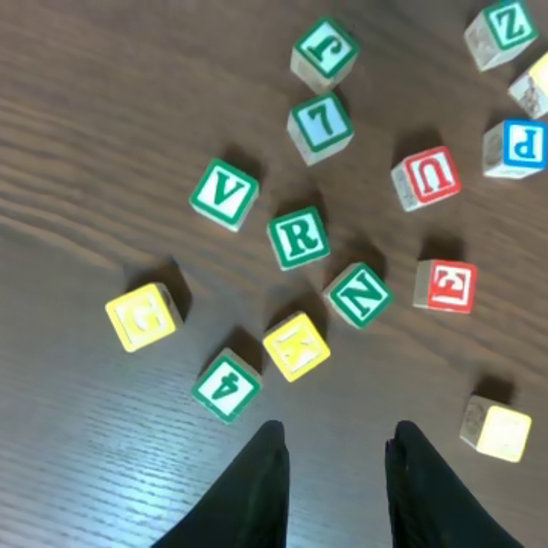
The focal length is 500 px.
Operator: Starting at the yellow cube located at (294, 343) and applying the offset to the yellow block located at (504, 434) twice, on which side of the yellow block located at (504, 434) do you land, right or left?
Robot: Right
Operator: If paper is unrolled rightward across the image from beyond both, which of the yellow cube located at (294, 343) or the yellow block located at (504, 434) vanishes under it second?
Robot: The yellow block
